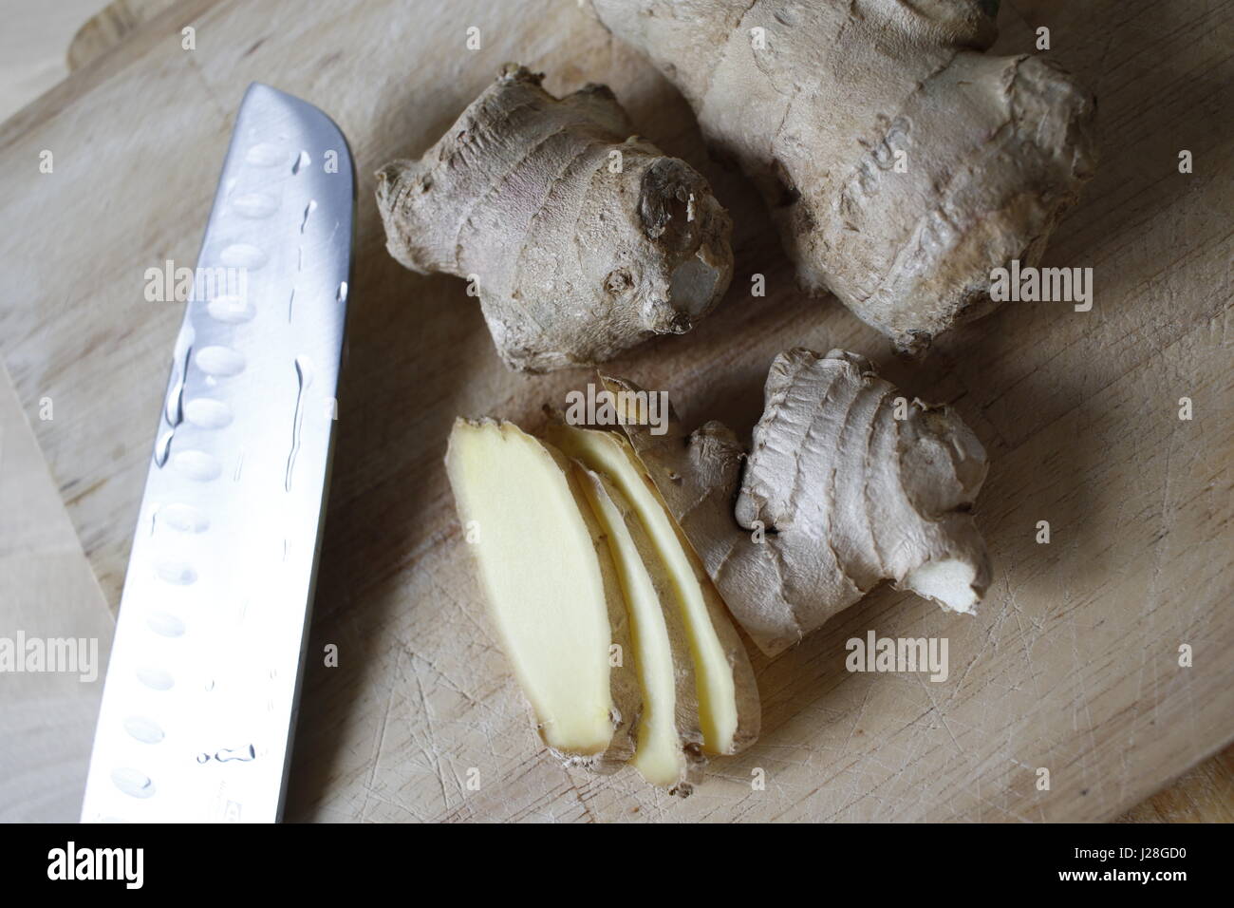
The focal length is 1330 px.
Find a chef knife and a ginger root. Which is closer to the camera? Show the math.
Chef knife: at (234, 493), depth ≈ 28.6 cm
Ginger root: at (823, 497), depth ≈ 25.7 cm
Comparison: 25.7 < 28.6
Closer: ginger root
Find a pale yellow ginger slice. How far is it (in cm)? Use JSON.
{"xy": [547, 587], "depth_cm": 27.7}
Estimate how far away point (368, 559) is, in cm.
29.6
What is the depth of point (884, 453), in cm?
25.3
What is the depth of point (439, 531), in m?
0.295
